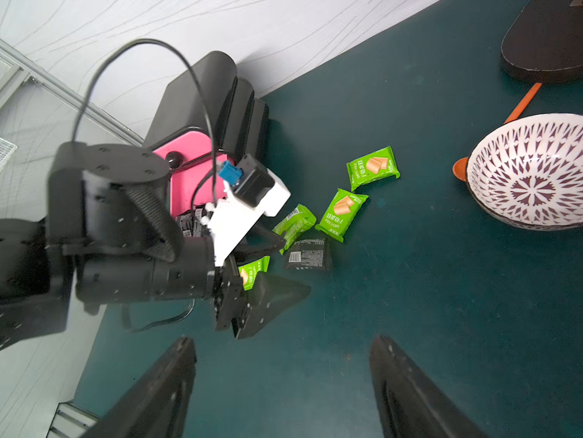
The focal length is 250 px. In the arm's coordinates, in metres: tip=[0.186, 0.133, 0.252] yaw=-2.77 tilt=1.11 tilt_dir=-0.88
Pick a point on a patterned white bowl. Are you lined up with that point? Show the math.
Patterned white bowl: at (543, 168)
Going straight down, the gripper lands at: (397, 372)
Error right in the image ≈ 0.191 m
Error up in the image ≈ 0.174 m
Image right, in the arm's axes = (cos(yaw), sin(yaw)) = (cos(-2.77), sin(-2.77)) = (-0.932, -0.363)
Image up, in the arm's axes = (-sin(yaw), cos(yaw)) = (0.363, -0.932)
Move = error right × image right + error up × image up = 0.191 × (-0.932, -0.363) + 0.174 × (0.363, -0.932) = (-0.115, -0.232) m
Goal = tip + move = (0.186, 0.133) + (-0.115, -0.232) = (0.071, -0.099) m
Length of the move = √((-0.115)² + (-0.232)²) = 0.259 m
Lined up (within 0.02 m)? 0.259 ≥ 0.02, so no
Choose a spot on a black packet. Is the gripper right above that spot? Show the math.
Black packet: at (307, 254)
Going straight down, the gripper lands at: (397, 372)
Error right in the image ≈ -0.092 m
Error up in the image ≈ 0.146 m
Image right, in the arm's axes = (cos(yaw), sin(yaw)) = (cos(-2.77), sin(-2.77)) = (-0.932, -0.363)
Image up, in the arm's axes = (-sin(yaw), cos(yaw)) = (0.363, -0.932)
Move = error right × image right + error up × image up = -0.092 × (-0.932, -0.363) + 0.146 × (0.363, -0.932) = (0.139, -0.103) m
Goal = tip + move = (0.186, 0.133) + (0.139, -0.103) = (0.325, 0.030) m
Length of the move = √(0.139² + (-0.103)²) = 0.173 m
Lined up (within 0.02 m)? 0.173 ≥ 0.02, so no
